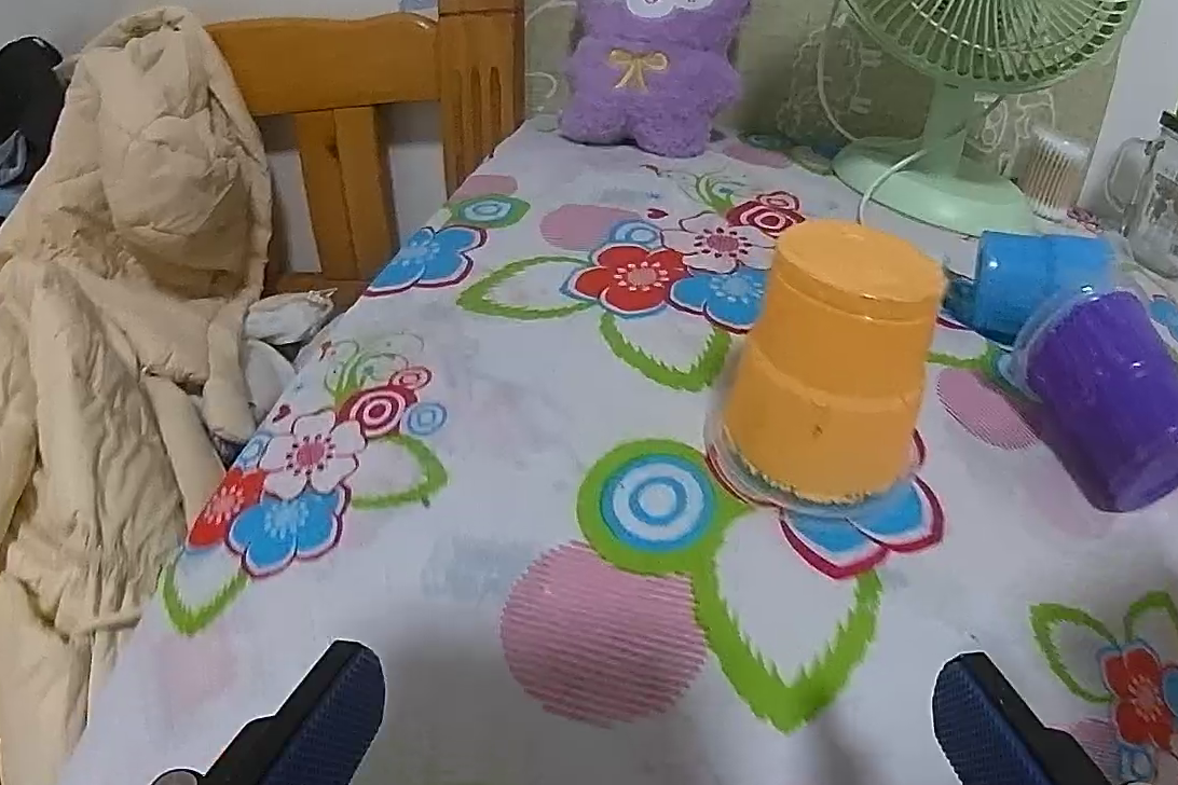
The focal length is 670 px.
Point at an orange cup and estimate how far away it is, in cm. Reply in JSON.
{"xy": [829, 383], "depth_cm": 18.8}
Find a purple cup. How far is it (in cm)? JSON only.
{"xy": [1122, 422], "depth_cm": 21.1}
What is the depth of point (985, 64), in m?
0.332
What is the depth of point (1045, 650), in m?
0.181
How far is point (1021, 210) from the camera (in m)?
0.444
